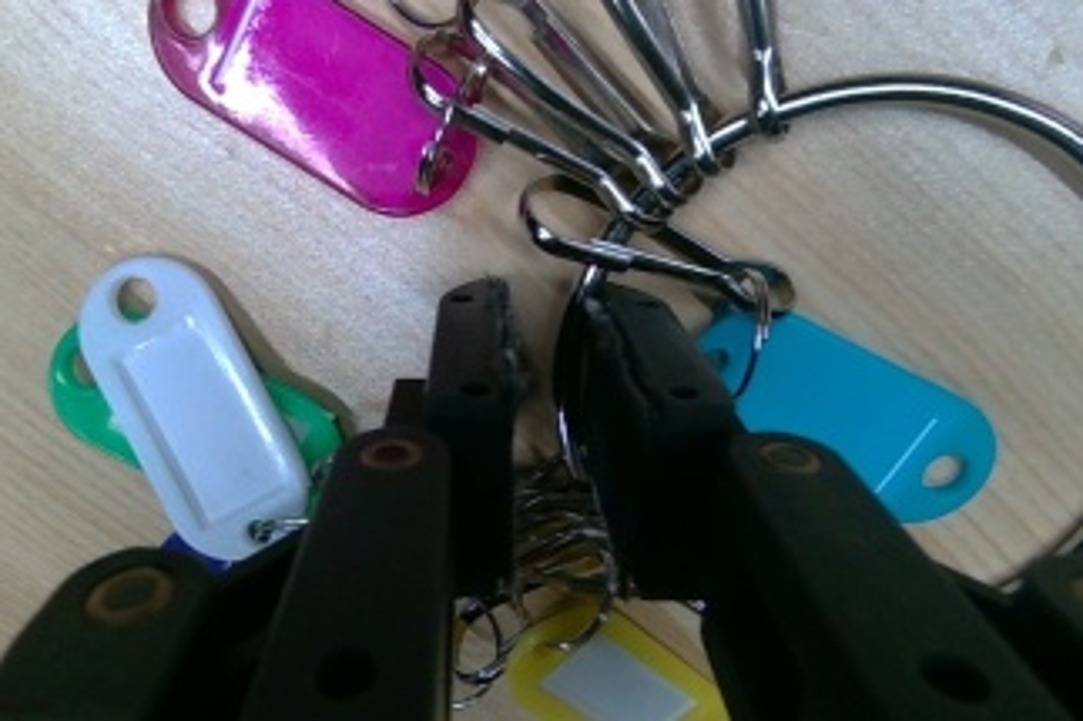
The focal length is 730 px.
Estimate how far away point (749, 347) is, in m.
0.103
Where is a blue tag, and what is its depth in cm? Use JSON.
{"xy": [833, 394], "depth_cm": 10.3}
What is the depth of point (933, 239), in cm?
10.0
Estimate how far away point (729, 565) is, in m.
0.067
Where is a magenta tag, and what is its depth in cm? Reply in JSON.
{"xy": [283, 62], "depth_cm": 9.8}
